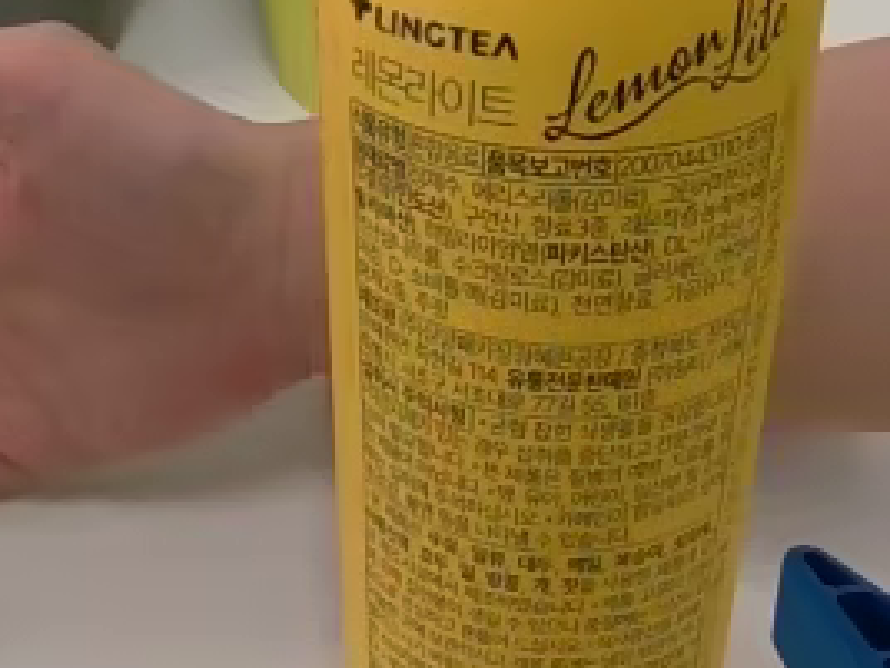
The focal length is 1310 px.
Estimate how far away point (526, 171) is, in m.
0.145
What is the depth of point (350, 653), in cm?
21.9
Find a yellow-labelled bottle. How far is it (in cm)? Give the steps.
Location: (572, 254)
Edges: (323, 157), (798, 157)
Apparent size = 798 - 323 = 475 px
Actual size: about 5.8 cm
Depth = focal length * actual size / apparent size = 1310 * 5.8 / 475 = 16.0 cm
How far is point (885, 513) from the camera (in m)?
0.289
